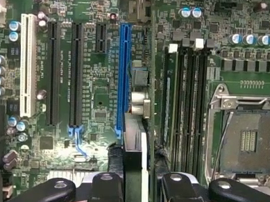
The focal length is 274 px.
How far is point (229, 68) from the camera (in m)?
0.237
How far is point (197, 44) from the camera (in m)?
0.222
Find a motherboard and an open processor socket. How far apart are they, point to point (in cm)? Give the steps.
Motherboard: at (89, 122), depth ≈ 24.3 cm
Open processor socket: at (248, 140), depth ≈ 24.6 cm
Offset in the image plane ≈ 14.5 cm
Depth offset = 24.6 − 24.3 = 0.3 cm
Total distance = √(offset in the image plane² + depth offset²) = √(14.5² + 0.3²) = 14.5 cm
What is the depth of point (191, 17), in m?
0.239
